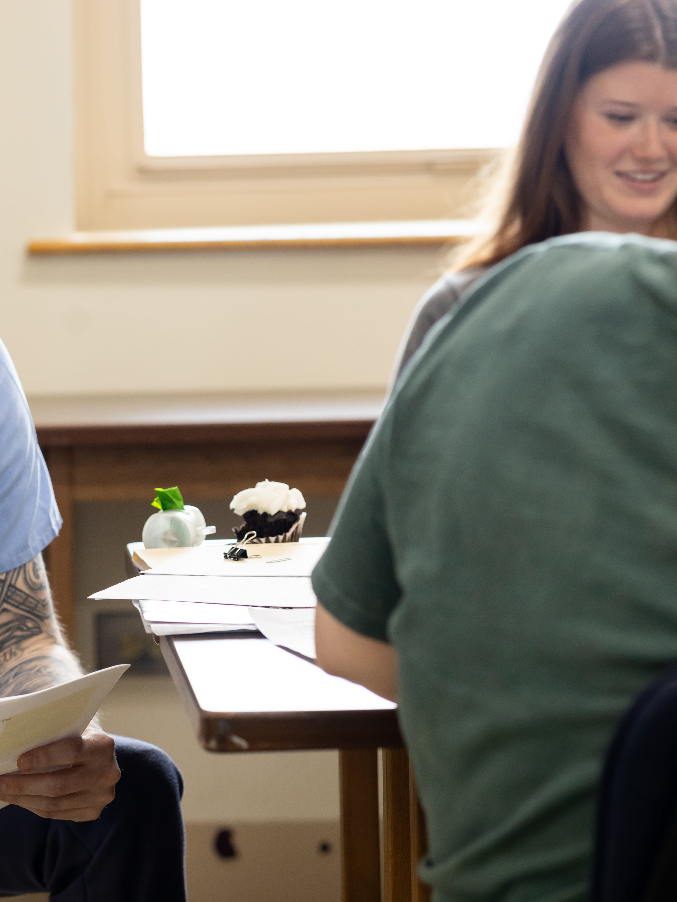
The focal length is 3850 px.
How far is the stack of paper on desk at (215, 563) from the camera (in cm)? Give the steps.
Endpoints: (134, 561), (321, 555)
Physical size ≈ 17.2 cm
Size in pixels = √((321 − 134)² + (561 − 555)²) = 187 px
Depth = focal length × physical size / size in pixels = 3850 × 17.2 / 187 = 354.1 cm
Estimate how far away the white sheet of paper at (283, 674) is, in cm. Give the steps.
Endpoints: (199, 706), (394, 704)
Physical size ≈ 16.3 cm
Size in pixels = √((394 − 199)² + (706 − 704)²) = 195 px
Depth = focal length × physical size / size in pixels = 3850 × 16.3 / 195 = 321.8 cm
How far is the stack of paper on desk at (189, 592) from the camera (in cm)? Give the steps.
Endpoints: (91, 595), (316, 599)
Physical size ≈ 19.9 cm
Size in pixels = √((316 − 91)² + (599 − 595)²) = 225 px
Depth = focal length × physical size / size in pixels = 3850 × 19.9 / 225 = 340.5 cm
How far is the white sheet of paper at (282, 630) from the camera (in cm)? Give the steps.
Endpoints: (250, 615), (315, 615)
Physical size ≈ 5.6 cm
Size in pixels = 315 − 250 = 65 px
Depth = focal length × physical size / size in pixels = 3850 × 5.6 / 65 = 331.7 cm
